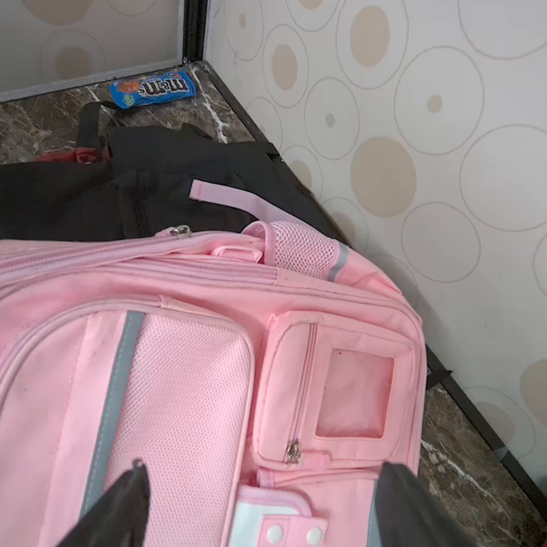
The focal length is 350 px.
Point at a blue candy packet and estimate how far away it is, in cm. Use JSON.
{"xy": [159, 89], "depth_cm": 56.3}
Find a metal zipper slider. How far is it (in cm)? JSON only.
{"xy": [292, 459], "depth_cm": 25.7}
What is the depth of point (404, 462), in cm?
31.7
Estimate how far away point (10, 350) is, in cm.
17.5
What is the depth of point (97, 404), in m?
0.195
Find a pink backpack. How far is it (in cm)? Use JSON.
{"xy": [225, 356], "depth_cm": 22.9}
